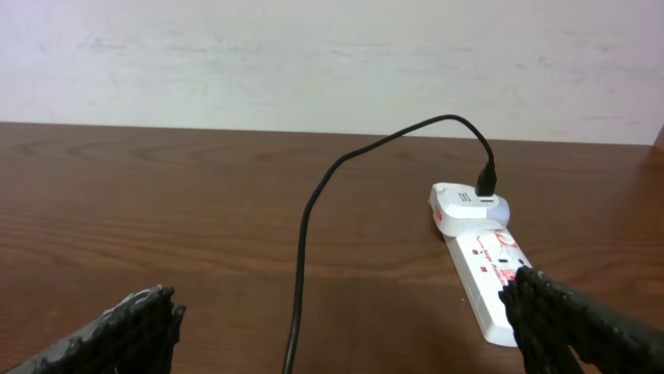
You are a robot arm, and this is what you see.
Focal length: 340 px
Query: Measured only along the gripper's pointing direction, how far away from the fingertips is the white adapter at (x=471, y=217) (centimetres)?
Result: ~21 cm
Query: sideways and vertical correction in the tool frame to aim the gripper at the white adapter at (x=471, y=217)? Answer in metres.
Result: 0.14 m to the right, then 0.09 m down
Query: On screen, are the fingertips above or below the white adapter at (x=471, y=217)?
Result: below
